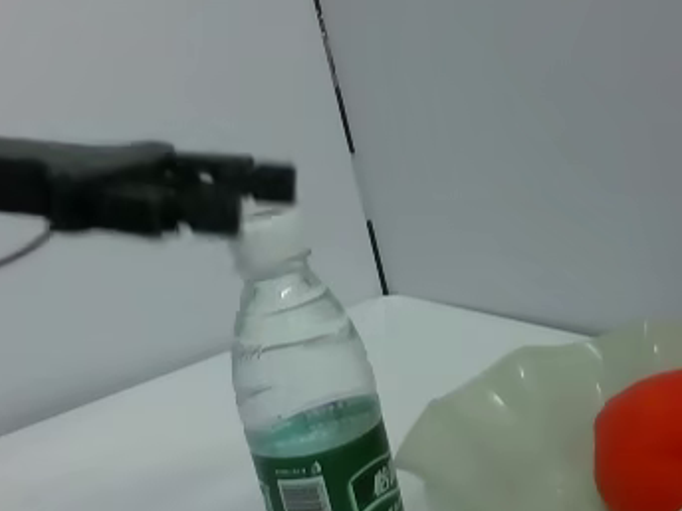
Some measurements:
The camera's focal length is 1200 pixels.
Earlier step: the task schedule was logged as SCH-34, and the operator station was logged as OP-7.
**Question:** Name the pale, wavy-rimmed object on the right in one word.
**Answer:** Bowl

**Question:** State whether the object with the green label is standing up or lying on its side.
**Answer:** It is standing up, with a slight tilt in the view.

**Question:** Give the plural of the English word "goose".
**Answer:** Geese

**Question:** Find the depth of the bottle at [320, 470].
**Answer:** 19.5 inches

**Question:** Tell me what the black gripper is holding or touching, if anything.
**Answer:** The gripper appears to be touching the white cap of a plastic bottle.

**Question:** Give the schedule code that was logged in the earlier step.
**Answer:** SCH-34

